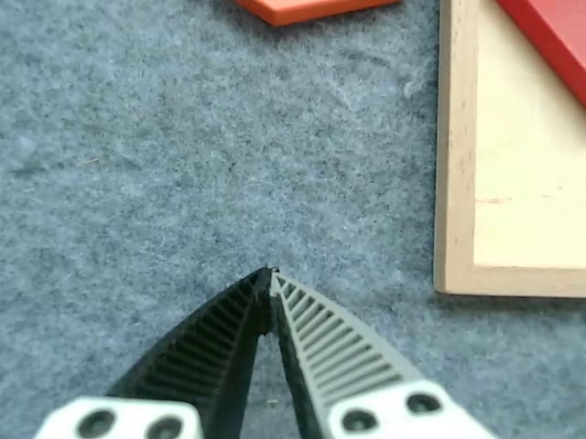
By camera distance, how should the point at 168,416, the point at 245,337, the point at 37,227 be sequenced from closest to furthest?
the point at 168,416
the point at 245,337
the point at 37,227

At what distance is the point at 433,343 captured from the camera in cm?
13.4

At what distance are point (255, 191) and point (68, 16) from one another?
0.079 metres

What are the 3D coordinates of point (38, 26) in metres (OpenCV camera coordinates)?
(-0.078, -0.059, 0.127)

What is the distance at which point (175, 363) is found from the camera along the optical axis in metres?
0.089

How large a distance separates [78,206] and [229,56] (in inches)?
2.60

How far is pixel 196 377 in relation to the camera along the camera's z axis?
8.6 centimetres

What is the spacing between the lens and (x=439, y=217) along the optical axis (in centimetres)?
13.2

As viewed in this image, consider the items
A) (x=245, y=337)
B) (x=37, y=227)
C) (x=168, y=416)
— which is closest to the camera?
(x=168, y=416)

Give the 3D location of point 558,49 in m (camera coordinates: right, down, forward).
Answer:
(0.085, -0.054, 0.132)

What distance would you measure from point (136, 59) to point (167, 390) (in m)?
0.099

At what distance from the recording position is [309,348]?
3.64 inches

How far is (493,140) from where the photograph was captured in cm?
13.8

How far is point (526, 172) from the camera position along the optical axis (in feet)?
0.452

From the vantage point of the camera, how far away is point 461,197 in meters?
0.133

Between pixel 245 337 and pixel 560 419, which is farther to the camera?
pixel 560 419

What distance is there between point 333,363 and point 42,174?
0.102 meters

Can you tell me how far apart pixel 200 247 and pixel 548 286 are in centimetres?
10.9

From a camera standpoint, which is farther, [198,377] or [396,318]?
[396,318]

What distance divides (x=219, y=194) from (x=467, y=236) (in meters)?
0.081

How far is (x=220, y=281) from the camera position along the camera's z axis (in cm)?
12.9

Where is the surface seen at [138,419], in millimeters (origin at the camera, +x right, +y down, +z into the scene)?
(-26, 34, 70)
